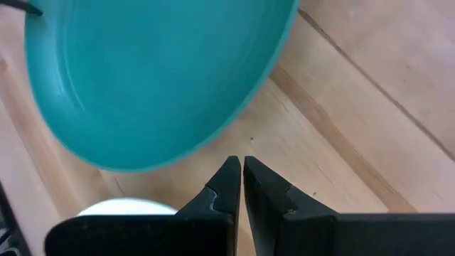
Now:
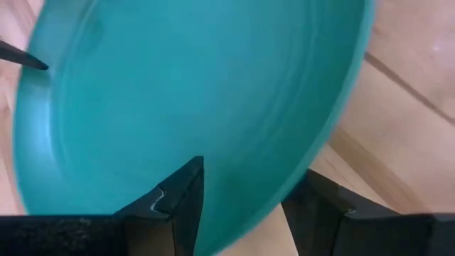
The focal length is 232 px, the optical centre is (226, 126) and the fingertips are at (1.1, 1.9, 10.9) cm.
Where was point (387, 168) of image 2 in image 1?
[313, 100]
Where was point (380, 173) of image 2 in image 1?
[309, 104]
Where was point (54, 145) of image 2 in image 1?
[66, 88]
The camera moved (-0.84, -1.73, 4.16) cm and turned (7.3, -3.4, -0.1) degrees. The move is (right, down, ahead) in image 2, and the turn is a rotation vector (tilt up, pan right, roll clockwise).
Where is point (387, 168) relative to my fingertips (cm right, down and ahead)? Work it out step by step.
Same point in image 1: (313, 100)
Lens distortion: small
Without the rotation = (313, 100) rotated by (-7.3, 3.4, 0.1) degrees = (329, 130)
Parallax in x = 329 - 387 = -58 px
Pixels from centre = 329 - 226 = 103 px
Depth = (focal length * move right - pixels from centre * move ahead) / parallax = (232 * (-0.84) - 103 * 4.16) / (-58) = (-194.88 - 428.48) / (-58) = -623.36 / (-58) = 10.7 cm
Right of the camera = (x - centre x) * depth / focal length = (387 - 226) * 10.7 / 232 = 7.4 cm
Down from the camera = (y - centre y) * depth / focal length = (168 - 126) * 10.7 / 232 = 1.9 cm
From the fingertips = (right, down, depth) - fingertips = (7.4, 1.9, 10.7) - (1.1, 1.9, 10.9) = (6.3, 0.0, -0.2) cm
Between the fingers? no
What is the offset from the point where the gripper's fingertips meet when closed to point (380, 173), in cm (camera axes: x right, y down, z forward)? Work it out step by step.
Same point in image 1: (309, 104)
Lens distortion: small
Without the rotation = (309, 104) rotated by (-7.3, 3.4, 0.1) degrees = (325, 134)
Parallax in x = 325 - 380 = -55 px
Pixels from centre = 325 - 226 = 99 px
Depth = (focal length * move right - pixels from centre * move ahead) / parallax = (232 * (-0.84) - 99 * 4.16) / (-55) = (-194.88 - 411.84) / (-55) = -606.72 / (-55) = 11.0 cm
Right of the camera = (x - centre x) * depth / focal length = (380 - 226) * 11.0 / 232 = 7.3 cm
Down from the camera = (y - centre y) * depth / focal length = (173 - 126) * 11.0 / 232 = 2.2 cm
From the fingertips = (right, down, depth) - fingertips = (7.3, 2.2, 11.0) - (1.1, 1.9, 10.9) = (6.2, 0.3, 0.1) cm
Between the fingers? no
